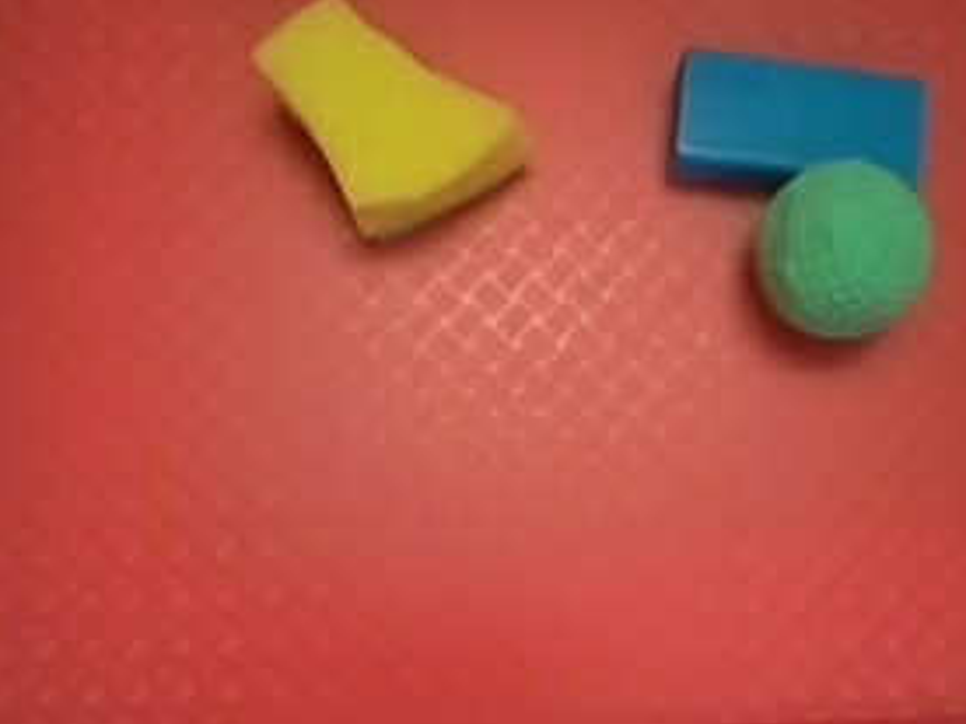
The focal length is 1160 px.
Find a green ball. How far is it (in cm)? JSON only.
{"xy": [841, 257], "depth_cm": 25.4}
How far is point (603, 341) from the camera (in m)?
0.287
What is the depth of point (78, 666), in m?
0.279
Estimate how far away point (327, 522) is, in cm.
28.2
